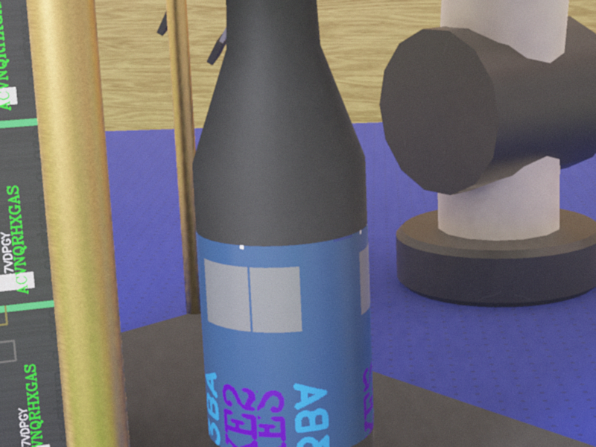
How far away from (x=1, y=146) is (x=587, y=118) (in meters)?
0.461

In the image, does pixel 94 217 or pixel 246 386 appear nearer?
pixel 94 217

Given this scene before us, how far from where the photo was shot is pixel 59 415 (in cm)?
41.7

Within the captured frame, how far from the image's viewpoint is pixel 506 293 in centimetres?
74.8

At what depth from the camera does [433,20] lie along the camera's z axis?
3243 mm

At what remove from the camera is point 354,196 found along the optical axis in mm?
427

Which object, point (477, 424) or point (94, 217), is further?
point (477, 424)

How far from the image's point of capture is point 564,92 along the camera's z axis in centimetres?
75.1

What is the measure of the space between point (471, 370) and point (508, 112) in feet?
0.514

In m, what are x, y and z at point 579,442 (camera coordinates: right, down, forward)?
(0.118, 0.092, 0.535)

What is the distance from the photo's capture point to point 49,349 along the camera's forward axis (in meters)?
0.411

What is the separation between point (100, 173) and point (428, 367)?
45.9 centimetres

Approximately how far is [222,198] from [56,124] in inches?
8.10

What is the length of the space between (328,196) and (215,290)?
0.051 meters

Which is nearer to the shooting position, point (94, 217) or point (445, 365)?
point (94, 217)

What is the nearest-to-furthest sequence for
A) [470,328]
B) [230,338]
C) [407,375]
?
[230,338] < [407,375] < [470,328]

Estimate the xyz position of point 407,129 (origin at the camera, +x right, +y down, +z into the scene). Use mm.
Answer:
(67, -57, 775)

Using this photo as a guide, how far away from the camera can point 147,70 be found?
362.1cm

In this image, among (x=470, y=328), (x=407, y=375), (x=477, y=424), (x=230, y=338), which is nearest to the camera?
(x=230, y=338)

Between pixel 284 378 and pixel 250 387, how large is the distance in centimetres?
1.3

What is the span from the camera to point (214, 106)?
427 millimetres

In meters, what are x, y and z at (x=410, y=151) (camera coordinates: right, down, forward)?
(0.068, -0.044, 0.778)

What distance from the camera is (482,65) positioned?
28.29 inches
